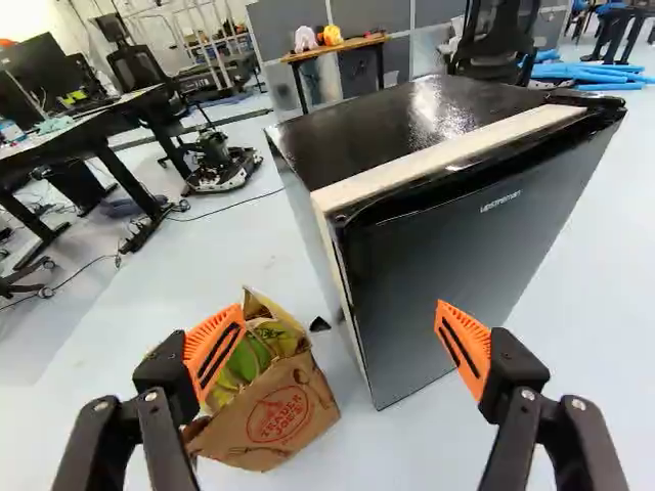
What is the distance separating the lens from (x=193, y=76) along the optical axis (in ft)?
13.799

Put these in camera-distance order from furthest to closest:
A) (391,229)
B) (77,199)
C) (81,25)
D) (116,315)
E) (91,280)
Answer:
(81,25)
(77,199)
(91,280)
(116,315)
(391,229)

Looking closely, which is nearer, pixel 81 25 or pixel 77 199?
pixel 77 199

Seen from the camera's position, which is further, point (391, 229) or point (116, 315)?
point (116, 315)

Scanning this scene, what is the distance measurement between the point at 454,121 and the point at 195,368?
16.86 inches

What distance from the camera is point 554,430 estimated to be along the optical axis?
0.101m

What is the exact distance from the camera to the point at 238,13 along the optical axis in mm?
5488

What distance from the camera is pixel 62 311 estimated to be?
135.5 cm

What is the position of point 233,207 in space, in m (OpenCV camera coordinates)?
(-0.784, -0.371, 1.829)

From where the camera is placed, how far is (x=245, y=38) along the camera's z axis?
550.0cm

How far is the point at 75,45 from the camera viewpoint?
527.7cm

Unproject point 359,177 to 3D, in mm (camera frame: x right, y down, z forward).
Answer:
(26, -95, 292)

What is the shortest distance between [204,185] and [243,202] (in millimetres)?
401

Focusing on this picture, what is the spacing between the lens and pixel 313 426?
2.375 feet

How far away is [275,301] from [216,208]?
1.120 meters

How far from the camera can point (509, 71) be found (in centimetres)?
151.3

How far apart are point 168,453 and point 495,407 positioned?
0.136 metres

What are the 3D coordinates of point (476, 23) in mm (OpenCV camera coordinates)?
(793, -1342, 1354)

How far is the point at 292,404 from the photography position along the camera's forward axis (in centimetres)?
66.5

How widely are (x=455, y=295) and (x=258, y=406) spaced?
21.52 inches

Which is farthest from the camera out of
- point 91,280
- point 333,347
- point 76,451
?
point 91,280

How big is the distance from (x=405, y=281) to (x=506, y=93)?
37.3 centimetres

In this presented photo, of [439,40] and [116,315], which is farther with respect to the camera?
[439,40]
